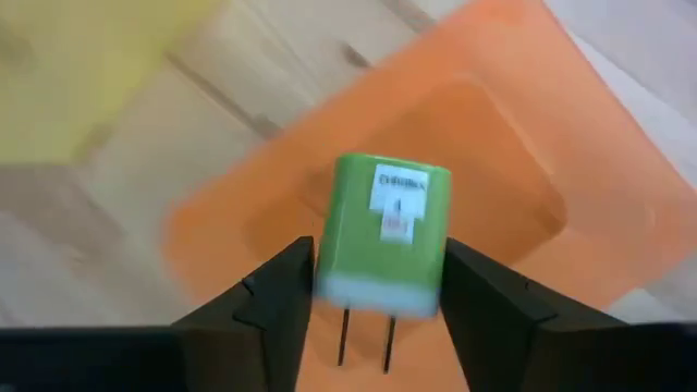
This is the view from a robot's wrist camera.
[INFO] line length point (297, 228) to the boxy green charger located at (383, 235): 12.4 cm
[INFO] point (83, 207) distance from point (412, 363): 22.2 cm
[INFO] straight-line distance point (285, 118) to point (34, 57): 17.3 cm
